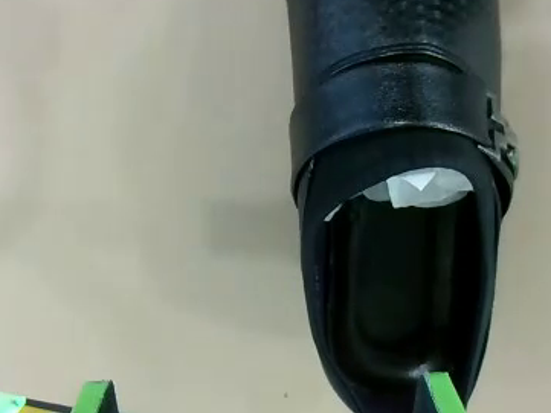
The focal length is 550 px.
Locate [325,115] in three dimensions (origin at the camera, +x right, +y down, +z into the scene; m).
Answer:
(0.015, -0.027, 0.165)

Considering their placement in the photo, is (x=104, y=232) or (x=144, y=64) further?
(x=104, y=232)

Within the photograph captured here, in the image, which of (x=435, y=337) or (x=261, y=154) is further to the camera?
(x=261, y=154)

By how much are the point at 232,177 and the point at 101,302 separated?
0.358 ft

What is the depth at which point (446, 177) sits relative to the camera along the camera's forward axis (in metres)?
0.157

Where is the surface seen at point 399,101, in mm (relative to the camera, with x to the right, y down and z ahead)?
(35, -30, 154)

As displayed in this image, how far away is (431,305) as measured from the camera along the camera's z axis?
19.2 cm

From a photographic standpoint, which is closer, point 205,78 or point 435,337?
point 435,337

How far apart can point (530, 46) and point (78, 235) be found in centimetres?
24.5

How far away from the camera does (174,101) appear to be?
256 millimetres

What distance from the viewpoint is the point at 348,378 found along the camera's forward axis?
0.190 meters

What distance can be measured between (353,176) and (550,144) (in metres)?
0.132

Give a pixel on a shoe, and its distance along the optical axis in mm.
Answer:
(391, 84), 156 mm

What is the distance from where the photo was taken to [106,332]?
12.09 inches

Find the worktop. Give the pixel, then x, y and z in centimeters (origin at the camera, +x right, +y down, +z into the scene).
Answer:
(46, 130), at (-11.8, -4.0, 27.0)

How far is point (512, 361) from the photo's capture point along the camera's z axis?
0.902ft

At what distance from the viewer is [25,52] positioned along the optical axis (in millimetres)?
257

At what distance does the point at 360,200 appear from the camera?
186 millimetres

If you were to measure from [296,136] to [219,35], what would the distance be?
91 millimetres
